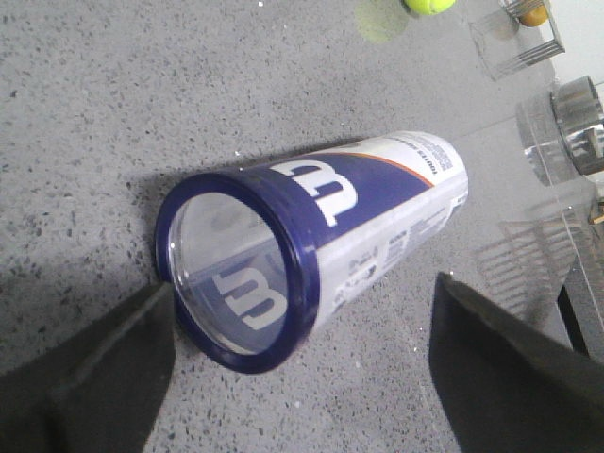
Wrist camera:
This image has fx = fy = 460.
Q1. For this image, determine the depth of the spot at pixel column 421, row 226. Measure in millimeters.
A1. The camera is 237mm from the spot at pixel column 421, row 226.

Q2. the camera and the spot at pixel column 324, row 288 more than 84mm apart? Reply YES or NO.
A2. YES

Q3. Is the spot at pixel column 467, row 41 nearer to the camera than the spot at pixel column 382, row 214, or the other way round?
A3. Should be the spot at pixel column 382, row 214.

Q4. Distance from camera to the spot at pixel column 413, row 235 minus distance to the spot at pixel column 448, row 283: what is it, in millimeters?
A4. 127mm more distance.

Q5. The spot at pixel column 240, row 343 — depth, in millimeters?
A5. About 184mm.

Q6. From the spot at pixel column 421, row 226, how far is the spot at pixel column 324, row 288, in millimeters?
A6. approx 94mm

